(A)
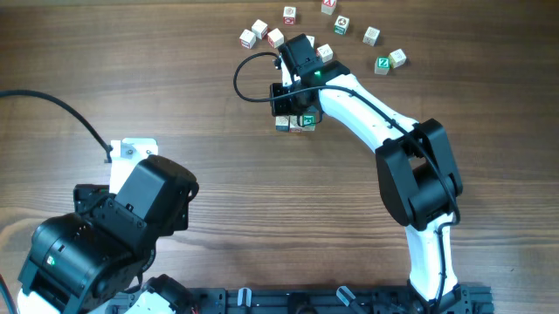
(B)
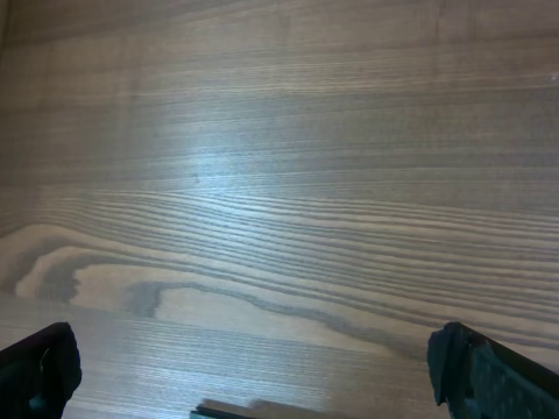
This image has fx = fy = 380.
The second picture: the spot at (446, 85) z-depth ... 40 cm
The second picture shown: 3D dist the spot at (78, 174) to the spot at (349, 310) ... 39 cm
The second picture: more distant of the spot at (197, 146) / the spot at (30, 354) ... The spot at (197, 146)
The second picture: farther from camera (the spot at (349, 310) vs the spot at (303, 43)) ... The spot at (303, 43)
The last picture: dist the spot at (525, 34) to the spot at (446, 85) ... 9 cm
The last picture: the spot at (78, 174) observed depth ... 50 cm
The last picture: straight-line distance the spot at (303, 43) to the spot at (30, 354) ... 44 cm
